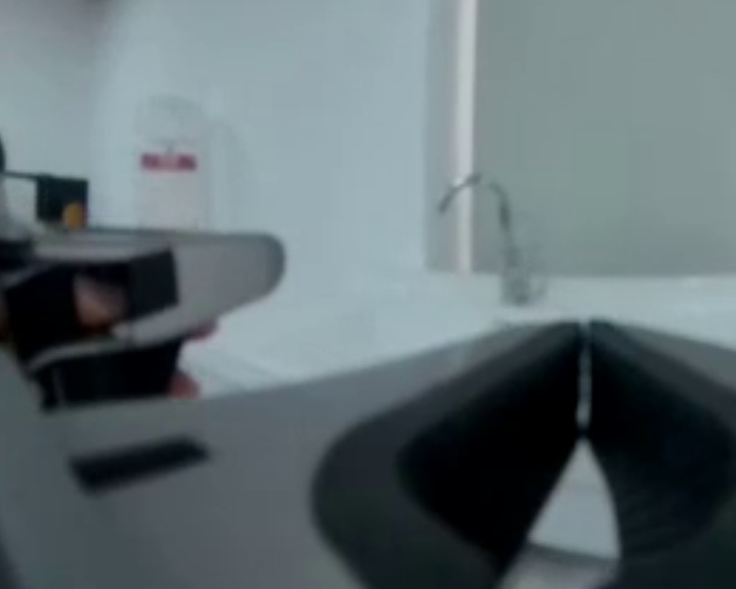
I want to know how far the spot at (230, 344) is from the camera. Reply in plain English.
The spot at (230, 344) sits 74.4 cm from the camera.
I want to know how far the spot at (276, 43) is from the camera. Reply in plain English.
The spot at (276, 43) sits 137.7 cm from the camera.
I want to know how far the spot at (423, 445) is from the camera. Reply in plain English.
The spot at (423, 445) sits 8.4 cm from the camera.
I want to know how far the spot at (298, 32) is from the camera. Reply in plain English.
The spot at (298, 32) sits 128.1 cm from the camera.
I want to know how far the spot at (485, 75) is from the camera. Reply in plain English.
The spot at (485, 75) sits 99.5 cm from the camera.
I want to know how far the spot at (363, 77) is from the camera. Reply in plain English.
The spot at (363, 77) sits 109.1 cm from the camera.
